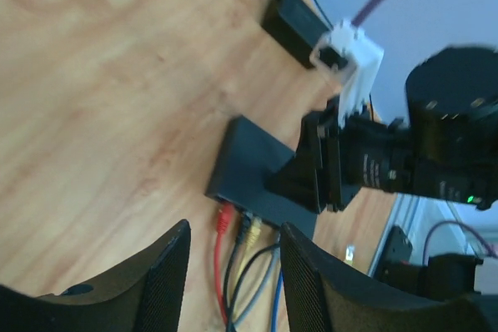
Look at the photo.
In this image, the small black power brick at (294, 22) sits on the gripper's right.
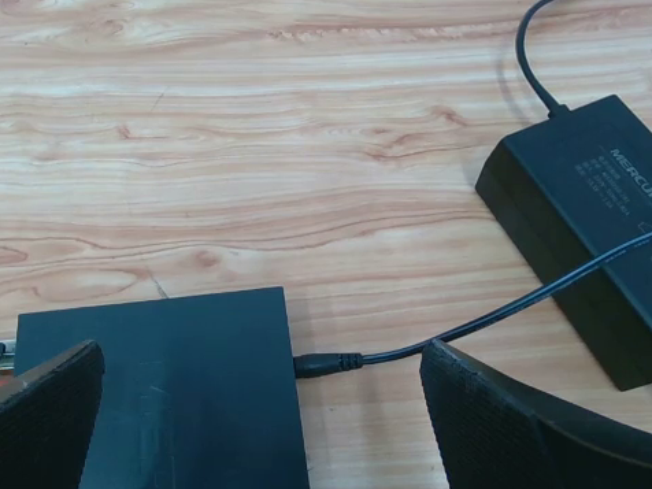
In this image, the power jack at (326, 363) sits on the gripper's right.
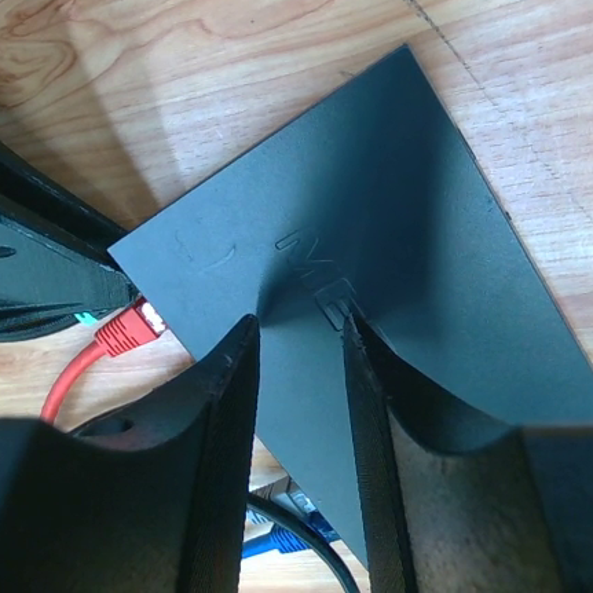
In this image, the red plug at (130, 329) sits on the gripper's left.
